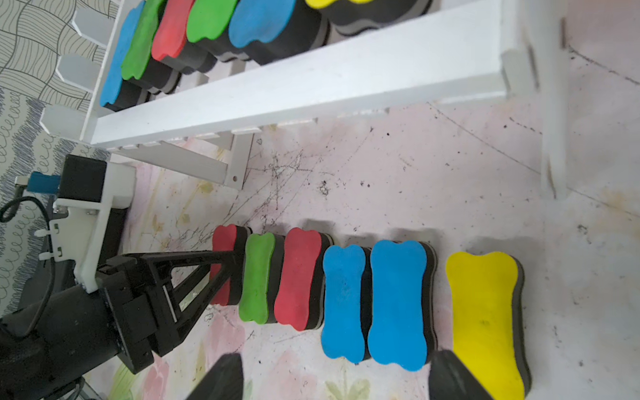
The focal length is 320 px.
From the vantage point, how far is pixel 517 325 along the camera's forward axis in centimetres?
16.8

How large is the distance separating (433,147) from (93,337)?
26.6 cm

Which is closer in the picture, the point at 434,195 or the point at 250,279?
the point at 434,195

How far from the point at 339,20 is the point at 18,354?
256 mm

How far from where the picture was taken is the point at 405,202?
233 millimetres

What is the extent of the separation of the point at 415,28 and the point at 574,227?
0.491 ft

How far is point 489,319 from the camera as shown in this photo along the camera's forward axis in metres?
0.168

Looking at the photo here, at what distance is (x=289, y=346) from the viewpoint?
0.900 ft

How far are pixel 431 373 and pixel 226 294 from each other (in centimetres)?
24.8

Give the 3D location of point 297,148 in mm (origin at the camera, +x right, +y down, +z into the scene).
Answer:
(-21, -47, 314)

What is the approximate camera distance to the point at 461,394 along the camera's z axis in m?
0.073

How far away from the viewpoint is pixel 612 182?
16.2cm

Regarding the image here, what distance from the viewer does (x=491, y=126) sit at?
0.205 meters

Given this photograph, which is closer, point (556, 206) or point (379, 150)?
point (556, 206)

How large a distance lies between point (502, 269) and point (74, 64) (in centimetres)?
31.1

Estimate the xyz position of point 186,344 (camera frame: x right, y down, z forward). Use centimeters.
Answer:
(-14.4, 14.5, 36.3)

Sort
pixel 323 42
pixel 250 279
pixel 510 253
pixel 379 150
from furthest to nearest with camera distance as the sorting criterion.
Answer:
pixel 250 279, pixel 379 150, pixel 510 253, pixel 323 42

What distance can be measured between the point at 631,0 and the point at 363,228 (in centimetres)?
20.5

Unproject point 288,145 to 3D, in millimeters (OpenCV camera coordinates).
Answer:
(-31, -52, 324)

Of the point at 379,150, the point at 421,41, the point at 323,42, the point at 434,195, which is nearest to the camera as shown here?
the point at 421,41

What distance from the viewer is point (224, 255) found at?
0.966 ft

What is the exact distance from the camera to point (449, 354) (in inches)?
3.45

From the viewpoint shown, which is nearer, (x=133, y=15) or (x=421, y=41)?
(x=421, y=41)
